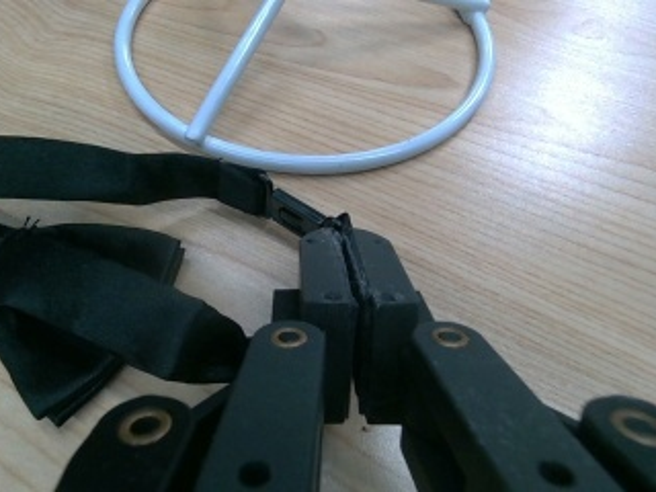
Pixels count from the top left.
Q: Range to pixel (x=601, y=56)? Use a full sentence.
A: The distance from the camera to pixel (x=601, y=56) is 6.7 inches.
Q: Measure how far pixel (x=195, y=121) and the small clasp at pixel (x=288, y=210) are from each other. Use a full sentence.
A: Between pixel (x=195, y=121) and the small clasp at pixel (x=288, y=210), the distance is 1.8 inches.
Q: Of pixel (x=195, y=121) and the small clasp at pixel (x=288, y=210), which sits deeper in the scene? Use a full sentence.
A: Between the small clasp at pixel (x=288, y=210) and pixel (x=195, y=121), the one that lies farther from the camera is pixel (x=195, y=121).
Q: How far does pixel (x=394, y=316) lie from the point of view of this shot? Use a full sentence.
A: Measured from the camera, pixel (x=394, y=316) is 2.9 inches away.
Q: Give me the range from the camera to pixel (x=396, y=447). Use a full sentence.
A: Seen from the camera, pixel (x=396, y=447) lies at a depth of 3.8 inches.
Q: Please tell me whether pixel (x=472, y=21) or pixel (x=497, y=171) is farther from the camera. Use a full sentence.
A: Between pixel (x=472, y=21) and pixel (x=497, y=171), the greater distance from the camera belongs to pixel (x=472, y=21).
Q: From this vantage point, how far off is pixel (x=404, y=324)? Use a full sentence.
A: Pixel (x=404, y=324) sits 3.0 inches from the camera.
